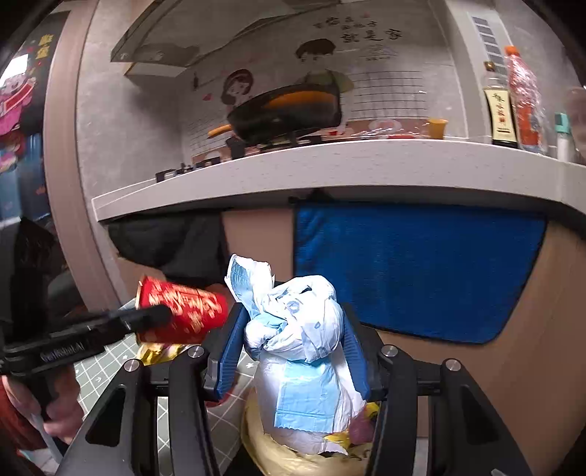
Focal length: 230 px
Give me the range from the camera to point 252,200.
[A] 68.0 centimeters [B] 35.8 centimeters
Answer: [B] 35.8 centimeters
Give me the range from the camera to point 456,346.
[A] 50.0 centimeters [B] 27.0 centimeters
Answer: [B] 27.0 centimeters
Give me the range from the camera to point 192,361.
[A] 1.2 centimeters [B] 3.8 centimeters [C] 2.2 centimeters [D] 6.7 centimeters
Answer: [D] 6.7 centimeters
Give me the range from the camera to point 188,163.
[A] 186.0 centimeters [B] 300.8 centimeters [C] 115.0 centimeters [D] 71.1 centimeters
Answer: [C] 115.0 centimeters
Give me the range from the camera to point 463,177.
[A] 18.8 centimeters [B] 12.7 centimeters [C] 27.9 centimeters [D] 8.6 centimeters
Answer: [A] 18.8 centimeters
